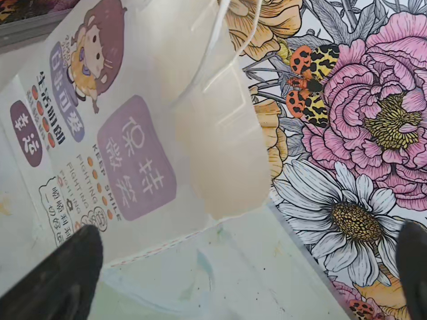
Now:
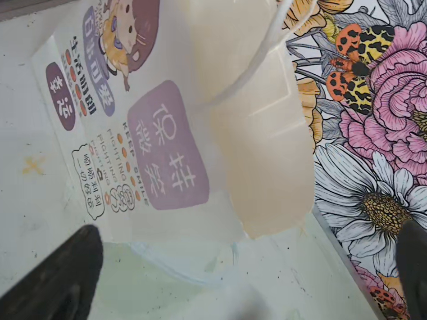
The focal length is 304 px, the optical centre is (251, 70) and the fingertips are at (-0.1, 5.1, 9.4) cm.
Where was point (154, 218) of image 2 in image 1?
[127, 230]
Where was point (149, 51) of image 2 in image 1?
[116, 72]
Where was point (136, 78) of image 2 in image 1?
[104, 99]
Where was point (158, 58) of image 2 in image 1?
[125, 77]
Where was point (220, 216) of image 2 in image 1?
[187, 208]
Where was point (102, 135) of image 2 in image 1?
[71, 163]
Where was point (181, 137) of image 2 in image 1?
[149, 143]
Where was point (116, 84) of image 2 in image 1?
[85, 109]
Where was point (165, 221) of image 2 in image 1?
[137, 230]
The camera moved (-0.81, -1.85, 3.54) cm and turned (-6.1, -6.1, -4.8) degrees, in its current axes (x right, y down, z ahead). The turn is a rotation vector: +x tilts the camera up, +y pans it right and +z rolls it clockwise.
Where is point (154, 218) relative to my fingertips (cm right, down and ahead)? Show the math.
Match in image 1: (127, 230)
Lens distortion: small
With the camera's turn undone = (127, 230) rotated by (6.1, 6.1, 4.8) degrees = (158, 177)
Parallax in y = 177 - 218 = -41 px
Pixels from centre = 177 - 70 = 107 px
Depth = (focal length · move down - pixels from centre · move ahead) / parallax = (304 · (-1.85) - 107 · 3.54) / (-41) = (-562.4 - 378.78) / (-41) = -941.18 / (-41) = 23.0 cm
Right of the camera ≈ -7.3 cm
Down from the camera ≈ 10.5 cm
Offset = (right, down, depth) - fingertips = (-7.3, 10.5, 23.0) - (-0.1, 5.1, 9.4) = (-7.2, 5.4, 13.6) cm
Would closing now pinch that exact spot? no
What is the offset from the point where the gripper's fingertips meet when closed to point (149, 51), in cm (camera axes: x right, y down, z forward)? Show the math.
Match in image 1: (116, 72)
Lens distortion: small
With the camera's turn undone = (116, 72) rotated by (6.1, 6.1, 4.8) degrees = (154, 30)
Parallax in y = 30 - 51 = -21 px
Pixels from centre = 30 - 70 = -40 px
Depth = (focal length · move down - pixels from centre · move ahead) / parallax = (304 · (-1.85) - (-40) · 3.54) / (-21) = (-562.4 - (-141.6)) / (-21) = -420.8 / (-21) = 20.0 cm
Right of the camera = (x - centre x) · depth / focal length = (149 - 251) · 20.0 / 304 = -6.7 cm
Down from the camera = (y - centre y) · depth / focal length = (51 - 70) · 20.0 / 304 = -1.2 cm
Offset = (right, down, depth) - fingertips = (-6.7, -1.2, 20.0) - (-0.1, 5.1, 9.4) = (-6.6, -6.3, 10.6) cm
Would closing now pinch that exact spot? no
